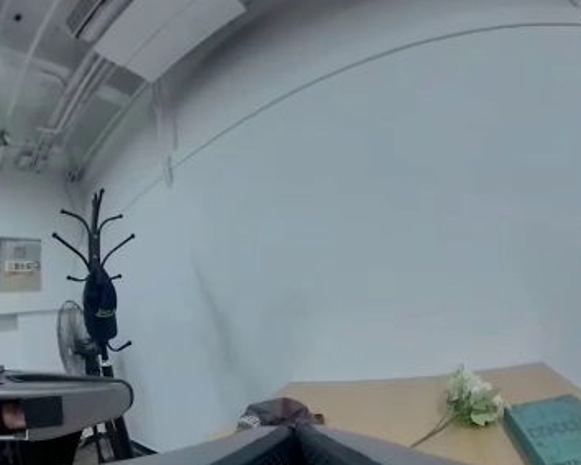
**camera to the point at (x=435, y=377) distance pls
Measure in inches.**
Approx. 29.9 in.

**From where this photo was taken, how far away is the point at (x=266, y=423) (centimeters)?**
Approx. 49.7 cm.

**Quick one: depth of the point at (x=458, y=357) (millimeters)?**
Approx. 772 mm.

